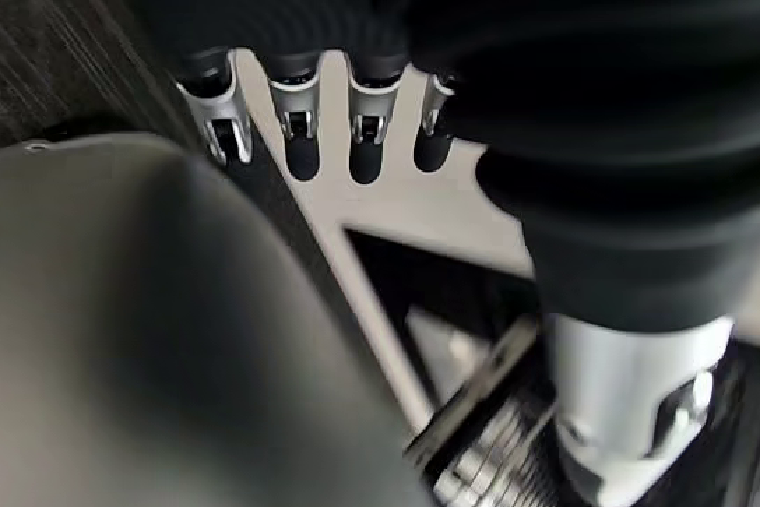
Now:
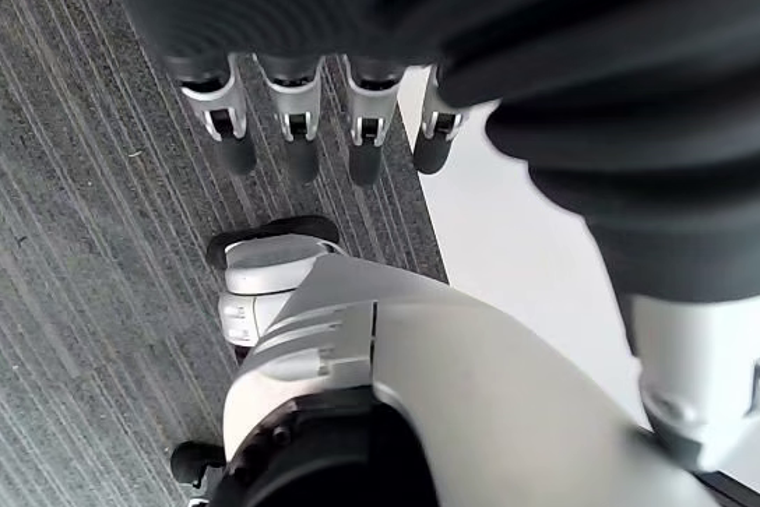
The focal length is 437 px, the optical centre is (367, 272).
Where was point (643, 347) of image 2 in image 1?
on the gripper
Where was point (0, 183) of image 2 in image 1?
out of view
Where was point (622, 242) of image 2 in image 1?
on the gripper
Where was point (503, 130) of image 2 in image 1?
on the gripper
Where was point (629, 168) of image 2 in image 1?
on the gripper
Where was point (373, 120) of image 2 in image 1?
on the gripper
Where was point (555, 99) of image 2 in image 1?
on the gripper
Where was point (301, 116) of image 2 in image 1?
on the gripper
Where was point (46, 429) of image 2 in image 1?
out of view
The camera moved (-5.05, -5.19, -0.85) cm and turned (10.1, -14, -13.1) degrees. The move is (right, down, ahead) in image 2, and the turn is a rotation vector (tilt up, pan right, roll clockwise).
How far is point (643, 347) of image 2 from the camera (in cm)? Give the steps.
In image 1: it moves with the camera, so can't triangulate
Depth by eye ≈ 7.5 cm
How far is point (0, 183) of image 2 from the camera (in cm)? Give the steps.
In image 1: out of view, so can't triangulate
Depth by eye ≈ 55.5 cm
